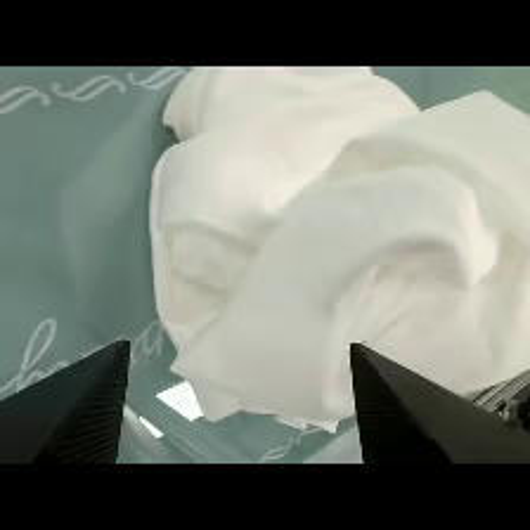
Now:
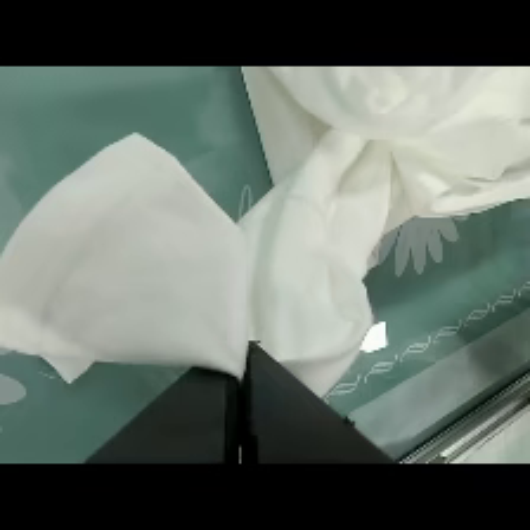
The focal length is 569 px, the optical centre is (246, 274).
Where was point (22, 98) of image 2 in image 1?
out of view
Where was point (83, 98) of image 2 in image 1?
out of view
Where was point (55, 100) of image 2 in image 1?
out of view
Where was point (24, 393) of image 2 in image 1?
out of view
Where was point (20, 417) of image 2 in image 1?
out of view
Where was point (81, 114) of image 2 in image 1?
out of view
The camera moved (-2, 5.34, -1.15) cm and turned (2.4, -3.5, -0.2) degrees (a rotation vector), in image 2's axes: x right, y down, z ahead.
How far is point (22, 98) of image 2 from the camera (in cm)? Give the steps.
In image 1: out of view, so can't triangulate
Depth by eye ≈ 23.0 cm
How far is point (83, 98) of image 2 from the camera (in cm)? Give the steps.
In image 1: out of view, so can't triangulate
Depth by eye ≈ 24.3 cm
